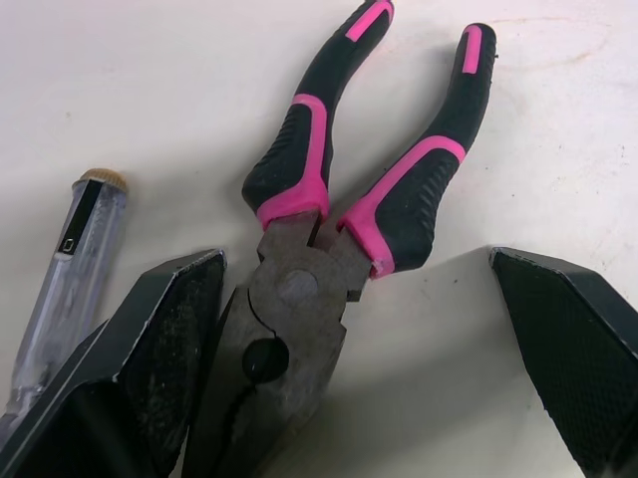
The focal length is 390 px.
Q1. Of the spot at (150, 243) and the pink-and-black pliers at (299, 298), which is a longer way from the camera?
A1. Farther: the spot at (150, 243)

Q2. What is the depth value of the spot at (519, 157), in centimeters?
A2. I'd estimate 11.5 cm.

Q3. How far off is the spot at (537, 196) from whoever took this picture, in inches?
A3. Roughly 4.3 in from the viewpoint.

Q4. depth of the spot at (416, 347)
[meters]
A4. That's 0.095 m.

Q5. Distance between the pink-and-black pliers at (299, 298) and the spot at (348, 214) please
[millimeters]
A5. Around 22 mm.

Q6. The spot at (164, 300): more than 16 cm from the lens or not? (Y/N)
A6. N

